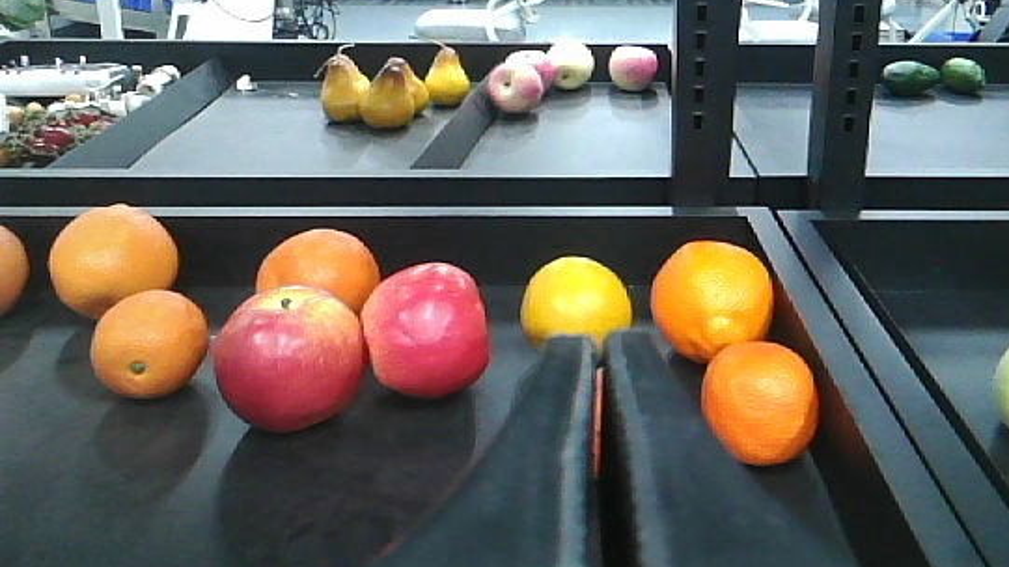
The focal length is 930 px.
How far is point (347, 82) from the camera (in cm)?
132.0
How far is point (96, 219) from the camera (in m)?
0.75
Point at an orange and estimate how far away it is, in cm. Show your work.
Pixel: (760, 405)
Edge pixels: (760, 342), (760, 465)
Size in pixels = 465 − 342 = 123 px
True size ≈ 7.4 cm
Depth = focal length × true size / size in pixels = 930 × 7.4 / 123 = 56.0 cm
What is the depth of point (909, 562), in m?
0.43
